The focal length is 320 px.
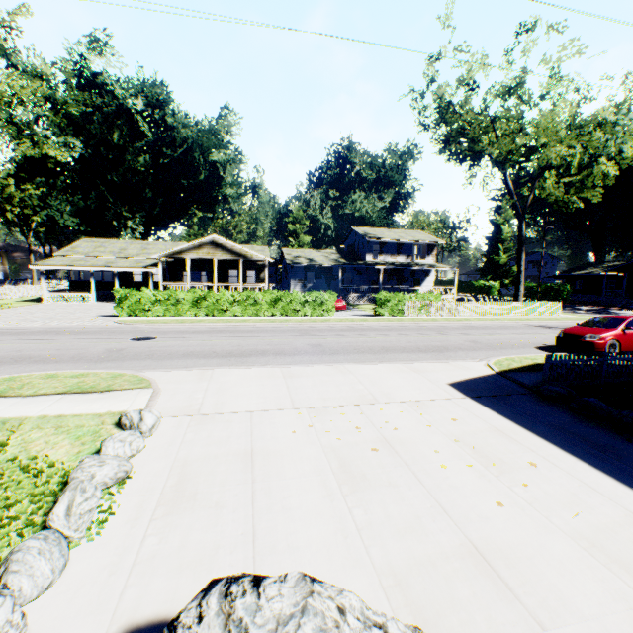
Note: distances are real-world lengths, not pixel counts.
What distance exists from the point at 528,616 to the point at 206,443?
4903mm

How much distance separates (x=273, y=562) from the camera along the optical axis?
135 inches

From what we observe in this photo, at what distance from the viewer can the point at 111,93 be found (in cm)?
5056

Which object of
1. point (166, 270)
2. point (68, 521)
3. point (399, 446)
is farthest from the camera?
point (166, 270)

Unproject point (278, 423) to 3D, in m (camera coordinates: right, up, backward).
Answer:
(-0.79, -2.24, -6.60)

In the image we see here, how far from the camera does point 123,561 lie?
339 centimetres

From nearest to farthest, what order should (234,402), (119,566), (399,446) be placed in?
(119,566) < (399,446) < (234,402)

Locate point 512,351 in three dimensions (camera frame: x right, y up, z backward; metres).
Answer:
(8.63, -1.54, -13.91)

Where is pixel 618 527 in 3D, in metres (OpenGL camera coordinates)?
(3.84, -2.68, -4.02)

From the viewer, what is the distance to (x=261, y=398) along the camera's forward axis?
7.88 m

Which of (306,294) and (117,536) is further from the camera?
(306,294)

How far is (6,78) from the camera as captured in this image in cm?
2030

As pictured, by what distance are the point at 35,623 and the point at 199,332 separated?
46.8 feet

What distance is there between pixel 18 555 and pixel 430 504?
4642 mm

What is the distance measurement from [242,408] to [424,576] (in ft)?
16.1

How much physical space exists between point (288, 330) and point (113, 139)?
174ft

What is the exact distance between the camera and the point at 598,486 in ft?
15.9

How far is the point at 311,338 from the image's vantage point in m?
15.6

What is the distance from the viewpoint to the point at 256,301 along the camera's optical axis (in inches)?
920

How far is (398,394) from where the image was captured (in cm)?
841

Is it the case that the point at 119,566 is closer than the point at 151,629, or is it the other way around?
the point at 151,629

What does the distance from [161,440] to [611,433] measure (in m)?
8.96

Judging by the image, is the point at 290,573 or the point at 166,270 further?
the point at 166,270
